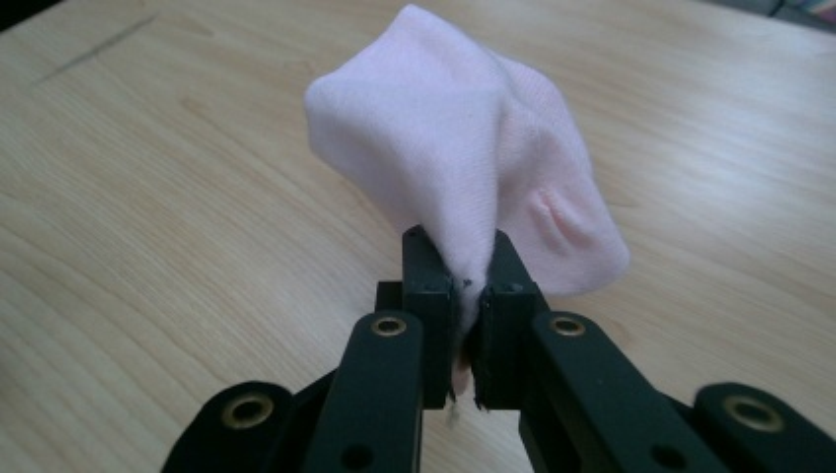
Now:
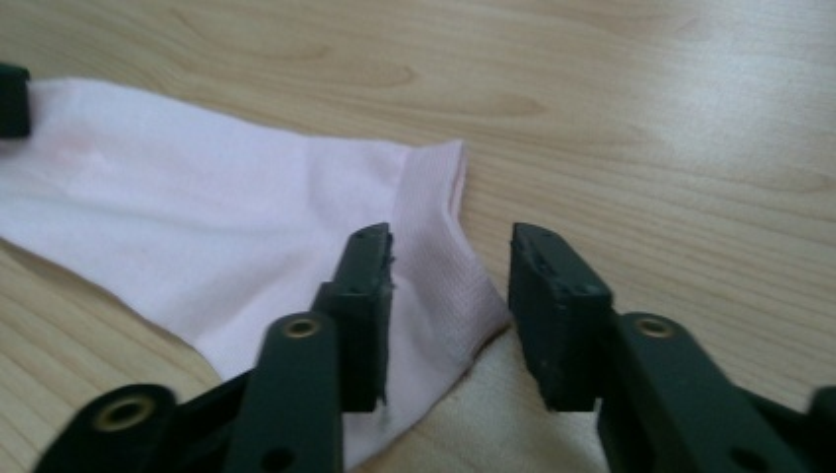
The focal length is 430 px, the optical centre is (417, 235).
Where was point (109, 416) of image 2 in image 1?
on the gripper
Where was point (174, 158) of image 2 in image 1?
hidden
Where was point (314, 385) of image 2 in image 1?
on the gripper
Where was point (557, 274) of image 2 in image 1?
on the gripper
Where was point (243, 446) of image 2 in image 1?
on the gripper
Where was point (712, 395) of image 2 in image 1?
on the gripper
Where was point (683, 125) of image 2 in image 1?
out of view
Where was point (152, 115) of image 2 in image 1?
hidden
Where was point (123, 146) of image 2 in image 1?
hidden
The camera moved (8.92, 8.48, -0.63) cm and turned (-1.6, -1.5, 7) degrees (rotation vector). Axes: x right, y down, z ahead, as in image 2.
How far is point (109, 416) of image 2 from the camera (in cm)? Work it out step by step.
Same point in image 1: it moves with the camera, so can't triangulate
Depth by eye ≈ 5.5 cm
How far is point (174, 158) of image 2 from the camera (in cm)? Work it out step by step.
Same point in image 1: hidden, so can't triangulate
Depth by eye ≈ 14.3 cm
